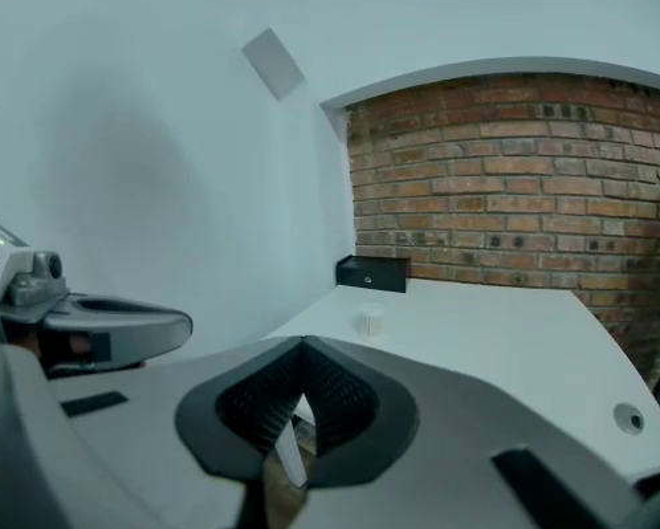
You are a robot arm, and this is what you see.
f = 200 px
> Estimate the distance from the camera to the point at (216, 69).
376mm
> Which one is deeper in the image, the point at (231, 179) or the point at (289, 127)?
the point at (289, 127)
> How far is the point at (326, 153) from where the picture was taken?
642mm
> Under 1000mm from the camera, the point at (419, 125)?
yes
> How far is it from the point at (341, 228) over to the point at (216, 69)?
694mm
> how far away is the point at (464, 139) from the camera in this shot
519mm
